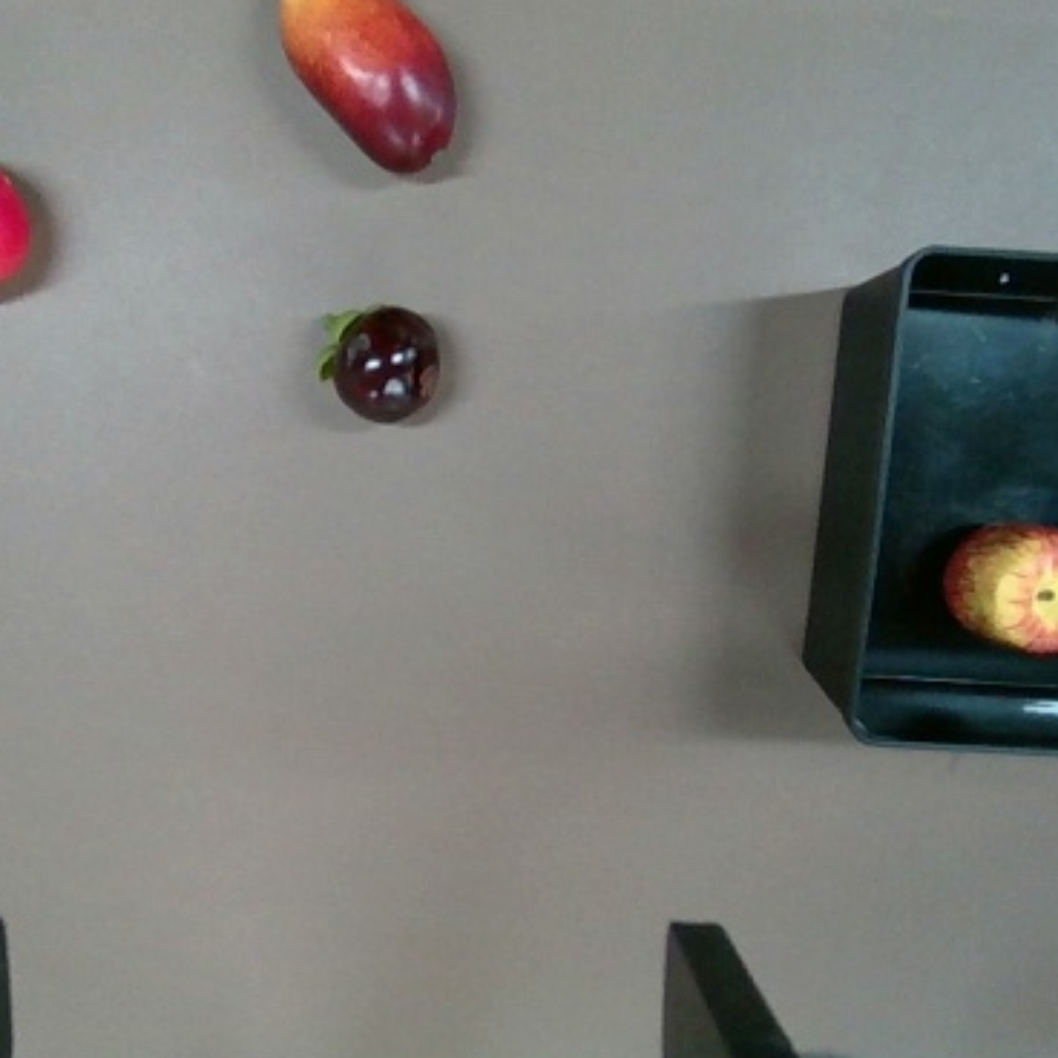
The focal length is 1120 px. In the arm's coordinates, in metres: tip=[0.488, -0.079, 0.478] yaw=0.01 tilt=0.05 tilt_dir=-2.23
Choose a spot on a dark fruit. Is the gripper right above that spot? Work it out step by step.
Dark fruit: at (380, 360)
Going straight down, the gripper lands at: (413, 561)
Error right in the picture ≈ -0.012 m
Error up in the picture ≈ 0.112 m
Picture right, in the arm's axes = (cos(yaw), sin(yaw)) = (cos(0.01), sin(0.01)) = (1.000, 0.010)
Picture up, in the arm's axes = (-sin(yaw), cos(yaw)) = (-0.010, 1.000)
Move = error right × picture right + error up × picture up = -0.012 × (1.000, 0.010) + 0.112 × (-0.010, 1.000) = (-0.013, 0.112) m
Target = tip + move = (0.488, -0.079) + (-0.013, 0.112) = (0.475, 0.033) m
Distance to move = √((-0.013)² + 0.112²) = 0.113 m
Lined up (within 0.02 m)? 0.113 ≥ 0.02, so no
